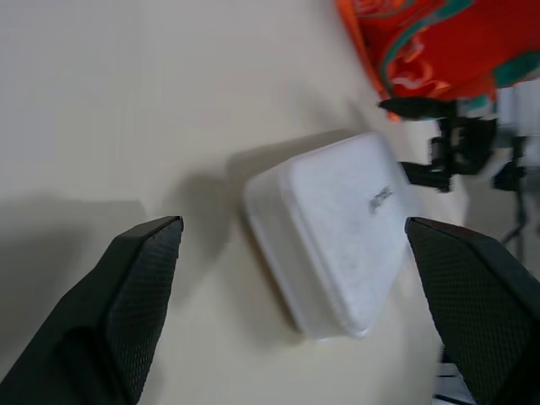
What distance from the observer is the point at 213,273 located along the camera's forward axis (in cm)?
14.0

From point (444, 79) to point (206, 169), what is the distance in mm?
400

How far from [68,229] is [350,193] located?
0.419 ft

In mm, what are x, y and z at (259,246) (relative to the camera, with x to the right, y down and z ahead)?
(-5, 21, 164)

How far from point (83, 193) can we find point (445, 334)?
110 millimetres

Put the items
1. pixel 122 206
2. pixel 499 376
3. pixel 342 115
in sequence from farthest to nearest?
pixel 342 115
pixel 122 206
pixel 499 376

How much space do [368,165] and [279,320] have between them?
108 millimetres

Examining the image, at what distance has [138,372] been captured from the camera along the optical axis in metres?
0.069

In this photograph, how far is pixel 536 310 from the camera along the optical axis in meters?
0.056

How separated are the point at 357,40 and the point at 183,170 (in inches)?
13.70

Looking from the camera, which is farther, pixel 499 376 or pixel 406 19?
pixel 406 19

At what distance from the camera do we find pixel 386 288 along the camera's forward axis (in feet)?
0.565

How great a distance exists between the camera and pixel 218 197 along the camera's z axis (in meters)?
0.152

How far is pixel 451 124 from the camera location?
0.938 ft

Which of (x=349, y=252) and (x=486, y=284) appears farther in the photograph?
(x=349, y=252)

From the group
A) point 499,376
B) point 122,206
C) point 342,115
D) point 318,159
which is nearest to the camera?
point 499,376

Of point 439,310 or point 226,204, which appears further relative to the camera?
point 226,204

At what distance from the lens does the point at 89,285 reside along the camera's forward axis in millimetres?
63

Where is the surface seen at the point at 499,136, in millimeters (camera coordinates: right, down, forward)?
(183, -54, 261)

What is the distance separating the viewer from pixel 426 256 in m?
0.090

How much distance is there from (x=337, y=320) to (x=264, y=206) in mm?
58

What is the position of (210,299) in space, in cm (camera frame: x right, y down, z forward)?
(-2.4, 3.9, 13.4)

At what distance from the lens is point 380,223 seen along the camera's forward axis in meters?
0.194
